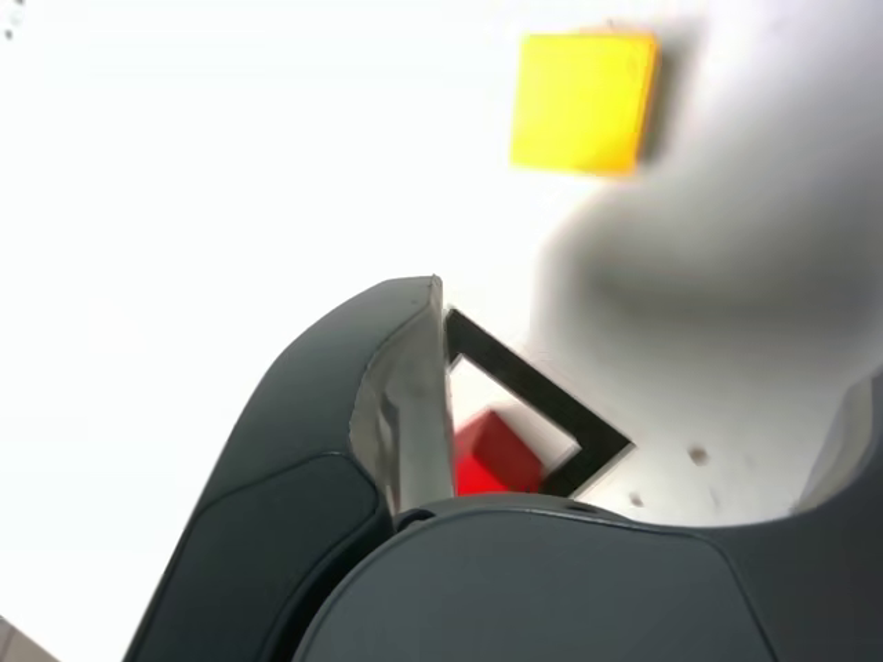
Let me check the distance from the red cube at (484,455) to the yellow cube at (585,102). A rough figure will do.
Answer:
The distance separating the red cube at (484,455) and the yellow cube at (585,102) is roughly 15cm.
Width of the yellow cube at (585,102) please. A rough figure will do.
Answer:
Side to side, the width of the yellow cube at (585,102) is about 4cm.
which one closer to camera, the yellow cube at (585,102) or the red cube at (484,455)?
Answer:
From the camera's viewpoint, the closer of the yellow cube at (585,102) and the red cube at (484,455) is the yellow cube.
